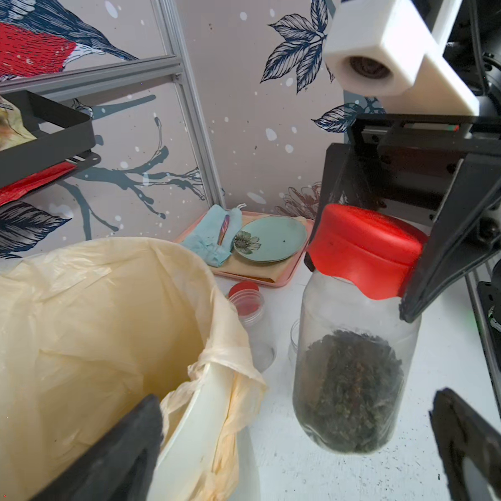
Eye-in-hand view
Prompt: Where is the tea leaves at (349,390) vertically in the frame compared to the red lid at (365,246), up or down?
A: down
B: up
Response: A: down

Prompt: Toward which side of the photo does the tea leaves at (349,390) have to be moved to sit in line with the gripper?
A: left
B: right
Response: A: left

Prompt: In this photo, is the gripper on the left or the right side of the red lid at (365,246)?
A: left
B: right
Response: A: left

